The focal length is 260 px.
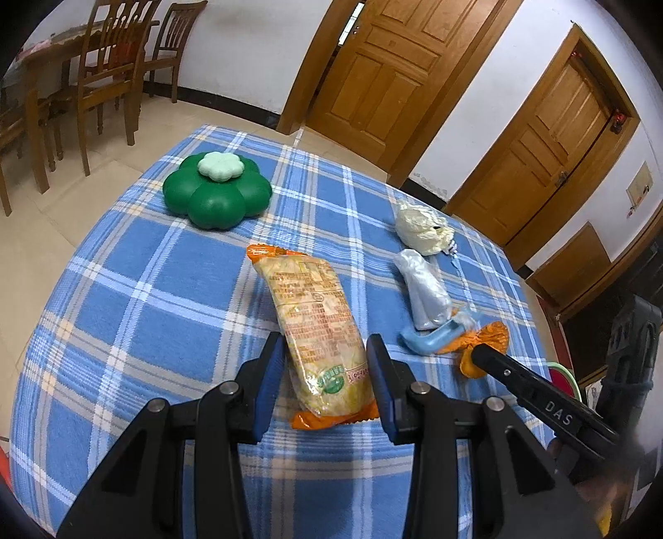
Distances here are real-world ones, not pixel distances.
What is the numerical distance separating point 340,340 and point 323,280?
0.116ft

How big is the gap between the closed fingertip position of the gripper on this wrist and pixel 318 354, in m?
0.022

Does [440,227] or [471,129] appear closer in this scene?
[440,227]

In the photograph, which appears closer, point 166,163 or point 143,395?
point 143,395

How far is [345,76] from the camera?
1.454 meters

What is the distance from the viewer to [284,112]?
1.492 metres

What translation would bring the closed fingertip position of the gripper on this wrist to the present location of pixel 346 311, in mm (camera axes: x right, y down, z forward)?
(9, -15, 0)

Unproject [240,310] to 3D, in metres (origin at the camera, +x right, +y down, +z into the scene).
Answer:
(-0.056, 0.023, 0.155)

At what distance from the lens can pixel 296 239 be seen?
0.212m

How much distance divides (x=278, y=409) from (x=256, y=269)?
79 millimetres

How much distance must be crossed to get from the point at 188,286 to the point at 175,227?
2.22 inches

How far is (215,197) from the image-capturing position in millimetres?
171

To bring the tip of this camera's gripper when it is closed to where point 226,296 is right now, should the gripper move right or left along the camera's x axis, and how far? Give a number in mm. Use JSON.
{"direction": "left", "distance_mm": 66}

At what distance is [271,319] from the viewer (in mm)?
160

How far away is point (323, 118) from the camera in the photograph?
5.669ft

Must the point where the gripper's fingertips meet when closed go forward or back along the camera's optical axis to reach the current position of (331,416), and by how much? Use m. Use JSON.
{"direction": "back", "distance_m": 0.034}

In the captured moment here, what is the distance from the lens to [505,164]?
1.484 m

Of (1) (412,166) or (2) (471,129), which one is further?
(1) (412,166)

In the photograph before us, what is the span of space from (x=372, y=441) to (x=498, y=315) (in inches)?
9.50

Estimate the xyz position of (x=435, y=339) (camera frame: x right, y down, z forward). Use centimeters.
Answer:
(8.2, 5.0, 17.9)

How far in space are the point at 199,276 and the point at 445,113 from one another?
167.4cm

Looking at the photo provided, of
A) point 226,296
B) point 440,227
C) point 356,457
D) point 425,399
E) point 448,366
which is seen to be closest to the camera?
point 425,399

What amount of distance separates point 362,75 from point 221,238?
1.893m

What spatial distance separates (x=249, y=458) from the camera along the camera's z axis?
0.104 meters

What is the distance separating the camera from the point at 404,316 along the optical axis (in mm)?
207

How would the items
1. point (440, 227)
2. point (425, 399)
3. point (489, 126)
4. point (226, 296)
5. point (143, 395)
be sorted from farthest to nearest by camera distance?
point (489, 126) → point (440, 227) → point (226, 296) → point (143, 395) → point (425, 399)

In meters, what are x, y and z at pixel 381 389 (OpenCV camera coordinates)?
(0.020, 0.043, 0.087)
